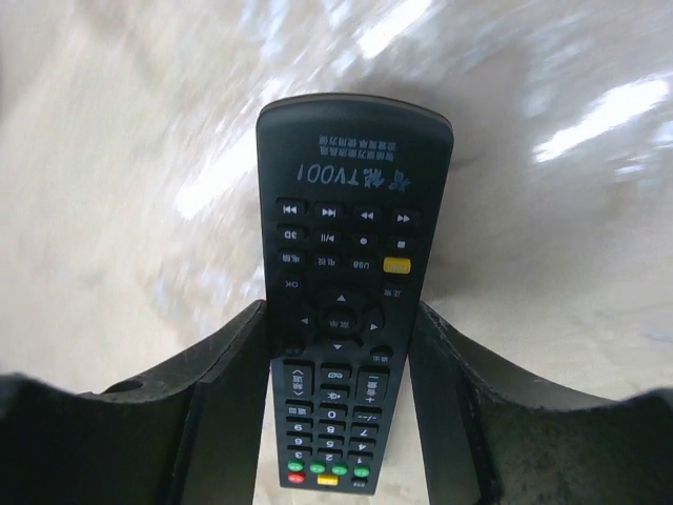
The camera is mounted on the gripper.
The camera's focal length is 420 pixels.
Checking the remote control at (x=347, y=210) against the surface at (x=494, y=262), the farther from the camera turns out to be the surface at (x=494, y=262).
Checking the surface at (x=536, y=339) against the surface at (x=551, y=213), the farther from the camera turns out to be the surface at (x=536, y=339).
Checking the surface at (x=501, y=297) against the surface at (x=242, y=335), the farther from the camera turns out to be the surface at (x=501, y=297).
